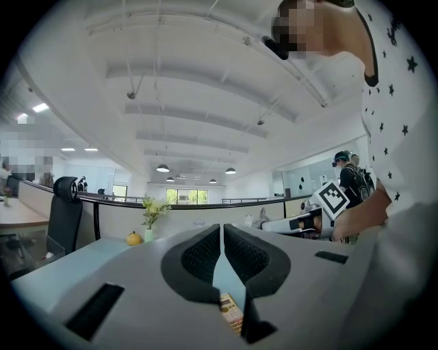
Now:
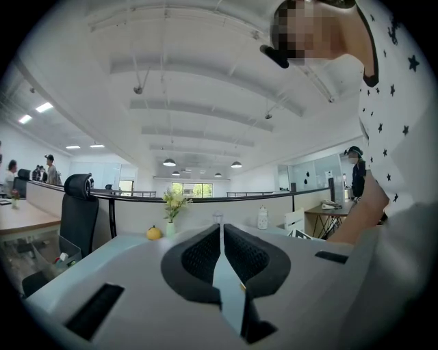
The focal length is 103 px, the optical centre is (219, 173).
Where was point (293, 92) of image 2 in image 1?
[286, 98]
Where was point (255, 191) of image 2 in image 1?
[250, 197]
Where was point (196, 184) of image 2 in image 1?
[191, 191]
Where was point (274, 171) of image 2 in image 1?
[269, 177]
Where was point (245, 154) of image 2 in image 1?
[239, 160]
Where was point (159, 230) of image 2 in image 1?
[139, 236]
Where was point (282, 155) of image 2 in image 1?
[276, 161]
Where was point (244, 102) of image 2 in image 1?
[237, 108]
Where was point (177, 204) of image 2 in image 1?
[155, 210]
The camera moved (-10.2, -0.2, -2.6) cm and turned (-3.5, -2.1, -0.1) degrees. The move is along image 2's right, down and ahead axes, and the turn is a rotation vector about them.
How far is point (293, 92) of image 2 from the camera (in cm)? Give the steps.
Same point in image 1: (286, 98)
Lens distortion: too large to triangulate
Depth by eye ≈ 207.8 cm
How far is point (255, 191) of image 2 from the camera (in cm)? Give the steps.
Same point in image 1: (250, 197)
Lens distortion: small
With the camera's turn undone = (250, 197) rotated by (3.5, 2.1, 0.1) degrees = (254, 191)
Disparity in x = 254 − 255 = -1 px, too small to triangulate
Depth by eye ≈ 511.7 cm
